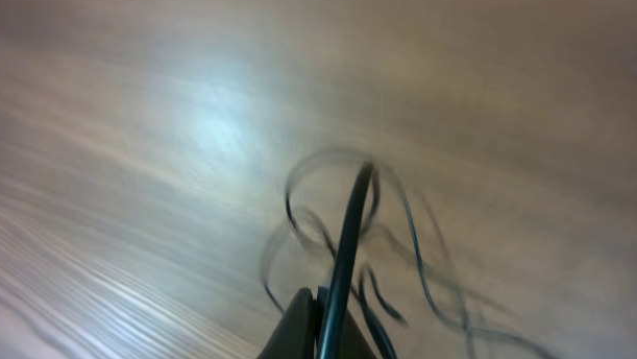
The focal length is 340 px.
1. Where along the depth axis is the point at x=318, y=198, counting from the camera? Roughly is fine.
It's roughly 374 millimeters from the lens.
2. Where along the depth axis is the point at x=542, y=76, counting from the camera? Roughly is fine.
It's roughly 346 millimeters from the lens.
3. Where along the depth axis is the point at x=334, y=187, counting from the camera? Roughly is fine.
It's roughly 373 millimeters from the lens.
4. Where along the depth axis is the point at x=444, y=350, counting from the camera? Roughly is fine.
It's roughly 332 millimeters from the lens.
